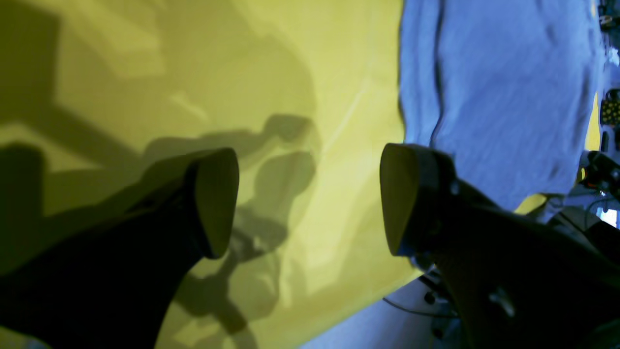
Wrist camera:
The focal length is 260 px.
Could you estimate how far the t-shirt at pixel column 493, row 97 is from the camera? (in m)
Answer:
0.263 m.
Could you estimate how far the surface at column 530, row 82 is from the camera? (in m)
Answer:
0.315 m.
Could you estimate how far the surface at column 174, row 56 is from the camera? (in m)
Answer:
0.112 m.
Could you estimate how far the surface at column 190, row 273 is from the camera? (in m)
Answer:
0.130 m.
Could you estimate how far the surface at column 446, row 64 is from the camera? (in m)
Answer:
0.201 m.
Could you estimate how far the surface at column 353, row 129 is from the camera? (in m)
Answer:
0.166 m.
